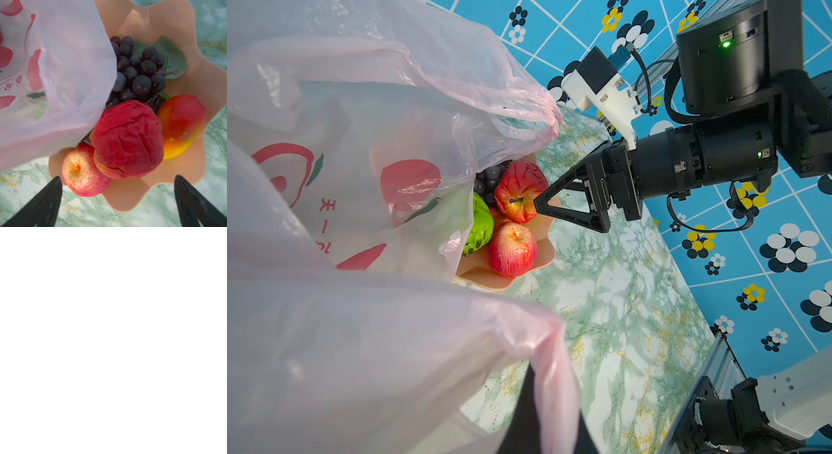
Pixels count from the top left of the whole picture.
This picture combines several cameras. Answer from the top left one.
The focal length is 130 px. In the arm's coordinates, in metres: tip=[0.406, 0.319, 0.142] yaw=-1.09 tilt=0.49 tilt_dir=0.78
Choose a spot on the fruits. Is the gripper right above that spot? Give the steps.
Fruits: pixel (128, 137)
Going straight down, the gripper lands at: (117, 177)
Gap right in the picture ≈ 0.009 m
Gap up in the picture ≈ 0.031 m
Picture right, in the arm's axes = (cos(yaw), sin(yaw)) = (cos(-1.09), sin(-1.09)) = (0.462, -0.887)
Picture up, in the arm's axes = (-sin(yaw), cos(yaw)) = (0.887, 0.462)
Move = gap right × picture right + gap up × picture up = 0.009 × (0.462, -0.887) + 0.031 × (0.887, 0.462) = (0.032, 0.006) m
Target = tip + move = (0.406, 0.319) + (0.032, 0.006) = (0.438, 0.325) m
Distance to move = √(0.032² + 0.006²) = 0.033 m
Lined up (within 0.02 m)? 0.033 ≥ 0.02, so no
